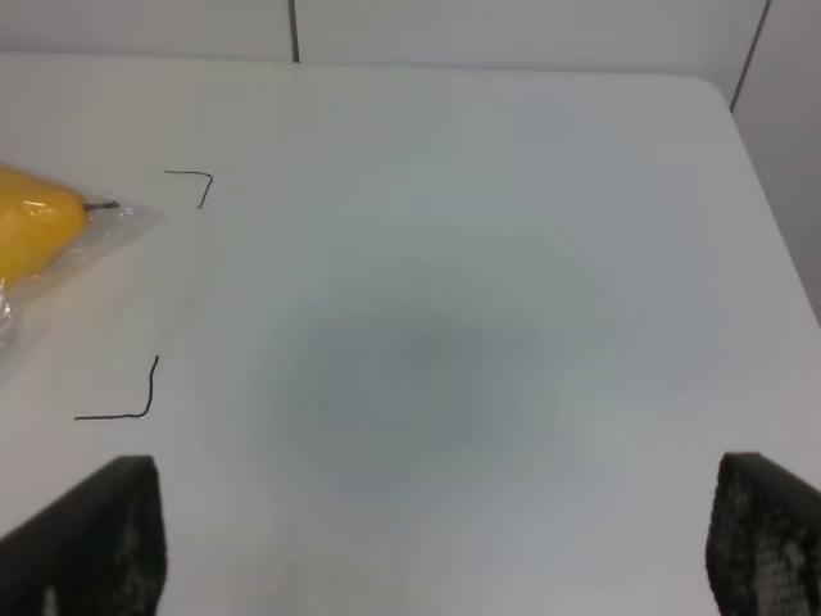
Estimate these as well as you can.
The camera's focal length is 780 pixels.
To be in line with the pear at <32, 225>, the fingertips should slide 22.1 cm left.
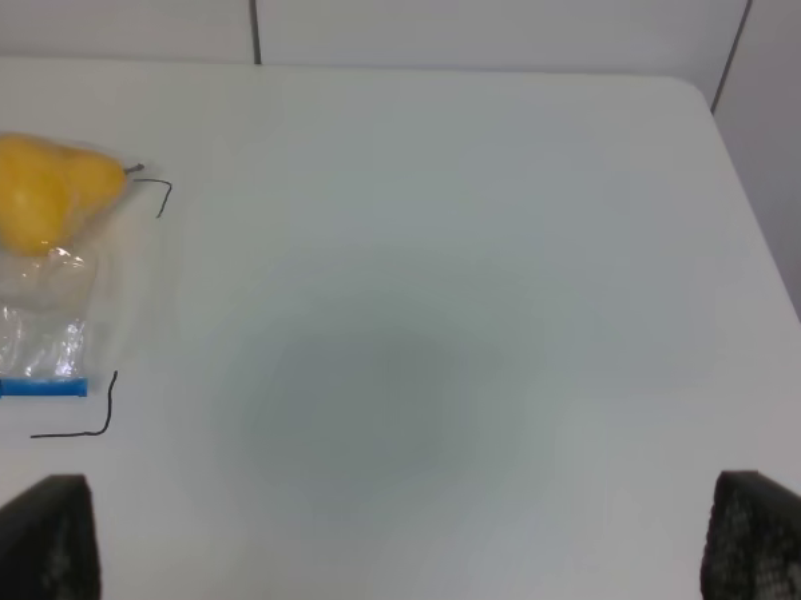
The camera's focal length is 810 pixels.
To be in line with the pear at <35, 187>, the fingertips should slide 19.6 cm left.
